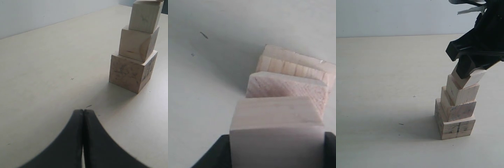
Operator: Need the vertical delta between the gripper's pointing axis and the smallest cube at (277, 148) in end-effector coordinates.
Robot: Up: 9 mm.
